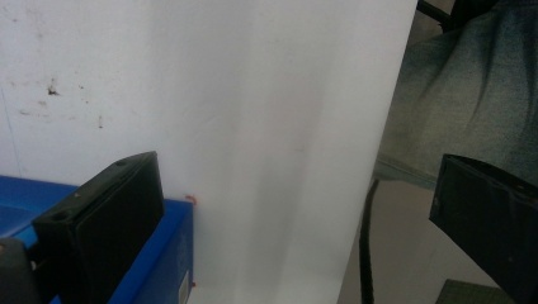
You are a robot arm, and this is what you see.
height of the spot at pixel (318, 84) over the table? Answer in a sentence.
It's 0.000 m up.
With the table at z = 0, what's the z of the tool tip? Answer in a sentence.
I'd estimate 0.099 m.
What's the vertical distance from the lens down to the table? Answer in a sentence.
It's 0.205 m up.
